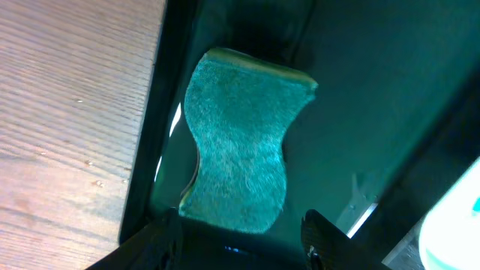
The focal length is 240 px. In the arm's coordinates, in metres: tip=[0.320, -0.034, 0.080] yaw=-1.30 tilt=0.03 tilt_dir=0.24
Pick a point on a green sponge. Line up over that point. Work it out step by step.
Green sponge: pixel (247, 97)
Going straight down, the gripper lands at: (241, 149)
Offset right in the image ≈ 0.003 m
Offset up in the image ≈ 0.033 m
Image right, in the arm's axes = (cos(yaw), sin(yaw)) = (cos(-1.30), sin(-1.30)) = (0.267, -0.964)
Image up, in the arm's axes = (-sin(yaw), cos(yaw)) = (0.964, 0.267)
Move = offset right × image right + offset up × image up = 0.003 × (0.267, -0.964) + 0.033 × (0.964, 0.267) = (0.033, 0.006) m
Goal = tip + move = (0.320, -0.034) + (0.033, 0.006) = (0.353, -0.028) m
Length of the move = √(0.033² + 0.006²) = 0.034 m
Lined up already (within 0.02 m)? 0.034 ≥ 0.02, so no
